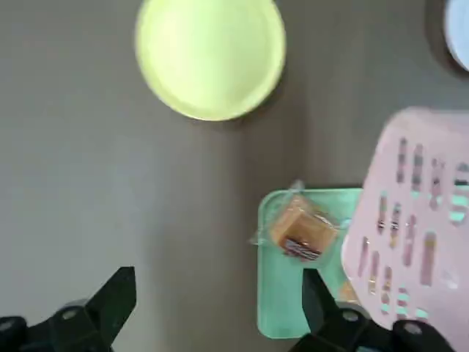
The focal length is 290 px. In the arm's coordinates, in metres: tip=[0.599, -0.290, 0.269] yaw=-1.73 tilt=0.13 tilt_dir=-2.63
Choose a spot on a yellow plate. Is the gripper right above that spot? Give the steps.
Yellow plate: pixel (210, 54)
Spot straight below the gripper: (218, 173)
Gap right in the picture ~ -0.008 m
Gap up in the picture ~ 0.162 m
Picture right, in the arm's axes = (cos(yaw), sin(yaw)) = (cos(-1.73), sin(-1.73)) = (-0.159, -0.987)
Picture up, in the arm's axes = (-sin(yaw), cos(yaw)) = (0.987, -0.159)
Move = gap right * picture right + gap up * picture up = -0.008 * (-0.159, -0.987) + 0.162 * (0.987, -0.159) = (0.161, -0.018) m
New position = tip + move = (0.599, -0.290) + (0.161, -0.018) = (0.760, -0.308) m
Distance to move = sqrt(0.161**2 + (-0.018)**2) = 0.162 m
Lined up (within 0.02 m)? 0.162 >= 0.02, so no
